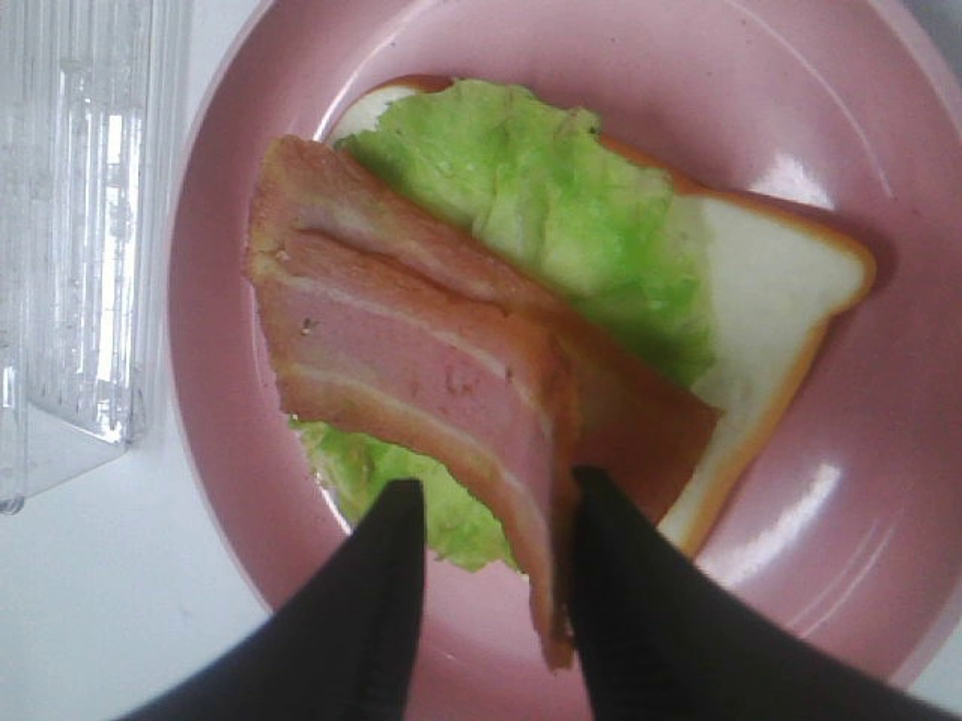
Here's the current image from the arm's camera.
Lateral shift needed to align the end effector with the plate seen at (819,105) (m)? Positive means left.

-0.067

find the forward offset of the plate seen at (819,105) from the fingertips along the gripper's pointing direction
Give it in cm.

5.1

